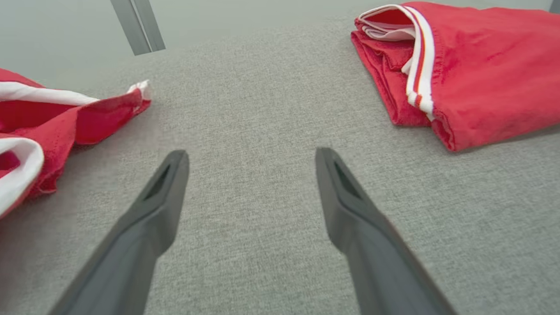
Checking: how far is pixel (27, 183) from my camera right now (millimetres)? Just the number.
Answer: 172
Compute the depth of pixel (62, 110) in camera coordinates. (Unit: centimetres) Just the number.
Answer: 23.5
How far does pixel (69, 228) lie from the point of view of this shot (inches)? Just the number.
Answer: 7.4
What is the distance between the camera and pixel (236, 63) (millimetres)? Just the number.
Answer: 322
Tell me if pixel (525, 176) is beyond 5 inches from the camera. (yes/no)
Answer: yes
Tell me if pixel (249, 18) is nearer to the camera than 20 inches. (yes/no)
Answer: no
